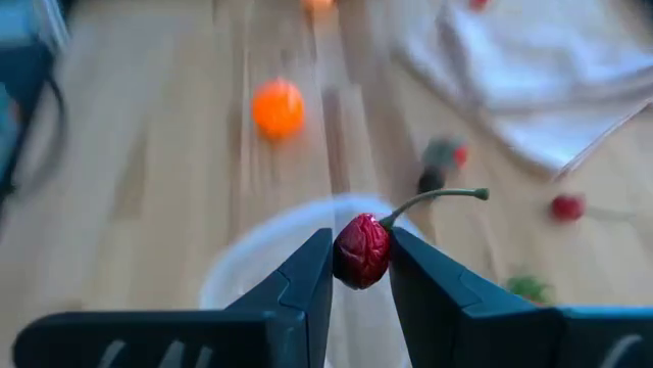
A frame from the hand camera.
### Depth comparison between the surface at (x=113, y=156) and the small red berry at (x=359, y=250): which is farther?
surface at (x=113, y=156)

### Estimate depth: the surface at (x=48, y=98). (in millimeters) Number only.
364

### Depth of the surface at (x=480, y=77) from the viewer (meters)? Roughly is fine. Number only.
0.35

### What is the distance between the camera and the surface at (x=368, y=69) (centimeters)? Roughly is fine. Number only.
37

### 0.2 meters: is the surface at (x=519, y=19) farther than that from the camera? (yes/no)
yes

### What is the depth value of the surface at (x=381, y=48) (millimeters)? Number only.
385

